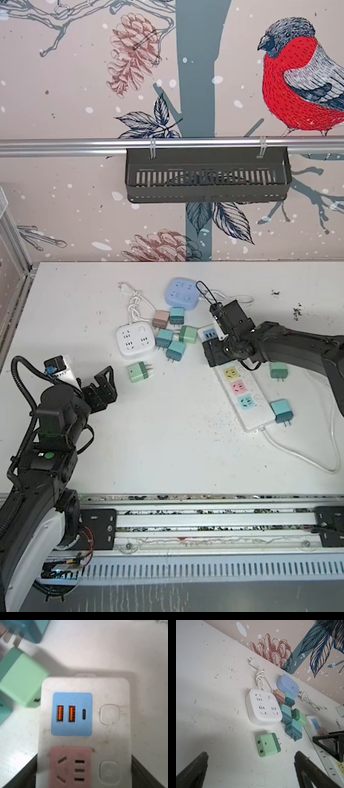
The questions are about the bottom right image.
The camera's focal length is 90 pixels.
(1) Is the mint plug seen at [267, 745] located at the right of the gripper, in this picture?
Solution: Yes
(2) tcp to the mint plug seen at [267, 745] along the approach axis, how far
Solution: Approx. 80 millimetres
